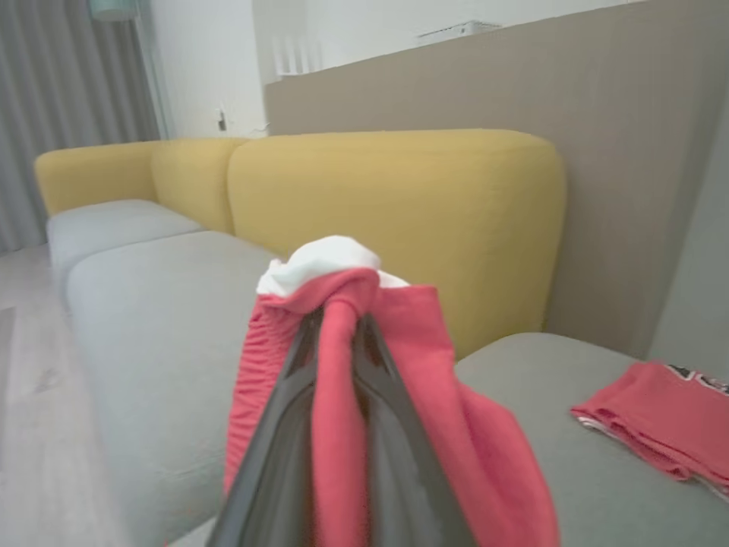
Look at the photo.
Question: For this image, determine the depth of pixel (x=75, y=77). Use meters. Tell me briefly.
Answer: The camera sees pixel (x=75, y=77) at a depth of 2.639 metres.

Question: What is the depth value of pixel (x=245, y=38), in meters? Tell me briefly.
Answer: The camera sees pixel (x=245, y=38) at a depth of 1.643 metres.

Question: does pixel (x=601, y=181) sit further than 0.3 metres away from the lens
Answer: Yes

